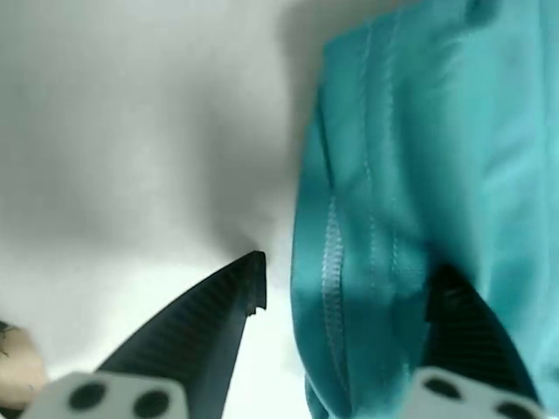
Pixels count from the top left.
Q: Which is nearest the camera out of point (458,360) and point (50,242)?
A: point (458,360)
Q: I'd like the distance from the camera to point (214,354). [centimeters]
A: 8.8cm
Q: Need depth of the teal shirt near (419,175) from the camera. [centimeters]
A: 11.5cm
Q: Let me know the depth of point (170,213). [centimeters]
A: 11.8cm
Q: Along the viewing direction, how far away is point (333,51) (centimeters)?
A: 10.4cm
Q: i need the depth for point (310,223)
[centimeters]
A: 12.0cm
